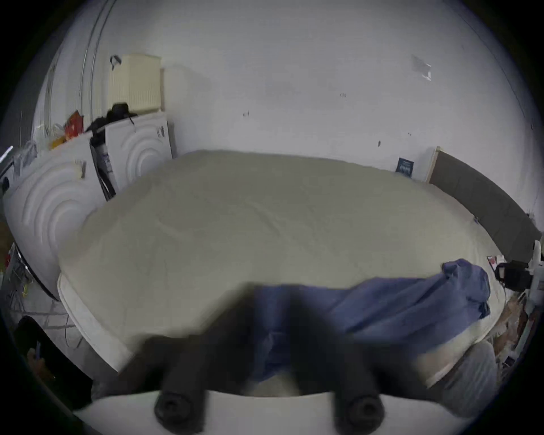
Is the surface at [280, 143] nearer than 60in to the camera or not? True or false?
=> true
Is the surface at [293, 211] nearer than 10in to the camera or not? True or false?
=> false
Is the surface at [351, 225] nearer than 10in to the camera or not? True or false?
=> false
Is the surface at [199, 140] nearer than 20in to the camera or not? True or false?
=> false
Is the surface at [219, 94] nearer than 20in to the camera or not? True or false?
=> false
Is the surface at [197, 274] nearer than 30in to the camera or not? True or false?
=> true
